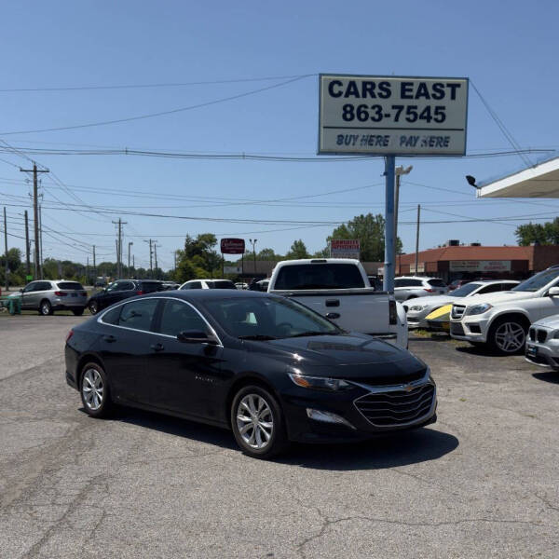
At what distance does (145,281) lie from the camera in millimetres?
31000

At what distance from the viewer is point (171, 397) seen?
6566 mm

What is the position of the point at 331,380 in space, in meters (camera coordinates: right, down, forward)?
(0.45, 0.88, 5.50)

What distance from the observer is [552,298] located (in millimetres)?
12945

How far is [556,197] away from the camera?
27469mm

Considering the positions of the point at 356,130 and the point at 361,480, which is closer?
the point at 361,480

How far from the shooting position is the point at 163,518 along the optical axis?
4391mm

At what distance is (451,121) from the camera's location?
21328 mm

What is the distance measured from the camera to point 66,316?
30.0 metres

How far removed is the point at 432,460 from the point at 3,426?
4768 mm

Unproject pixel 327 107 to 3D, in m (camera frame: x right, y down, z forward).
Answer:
(1.61, -5.75, 21.16)

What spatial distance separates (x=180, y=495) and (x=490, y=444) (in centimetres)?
316

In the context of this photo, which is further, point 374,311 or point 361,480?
point 374,311

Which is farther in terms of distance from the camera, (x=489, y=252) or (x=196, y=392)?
(x=489, y=252)

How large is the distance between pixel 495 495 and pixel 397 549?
1.31m

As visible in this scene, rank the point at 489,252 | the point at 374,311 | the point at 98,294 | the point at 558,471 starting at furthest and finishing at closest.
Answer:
the point at 489,252 → the point at 98,294 → the point at 374,311 → the point at 558,471

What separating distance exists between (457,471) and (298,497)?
4.90 feet

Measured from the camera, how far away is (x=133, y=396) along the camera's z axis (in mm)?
7020

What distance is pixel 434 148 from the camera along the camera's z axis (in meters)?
21.4

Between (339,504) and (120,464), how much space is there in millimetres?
2152

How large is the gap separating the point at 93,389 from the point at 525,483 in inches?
193

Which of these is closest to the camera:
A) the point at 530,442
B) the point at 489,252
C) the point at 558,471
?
the point at 558,471

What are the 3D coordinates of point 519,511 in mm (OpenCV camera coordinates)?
(1698, 1638, 4473)
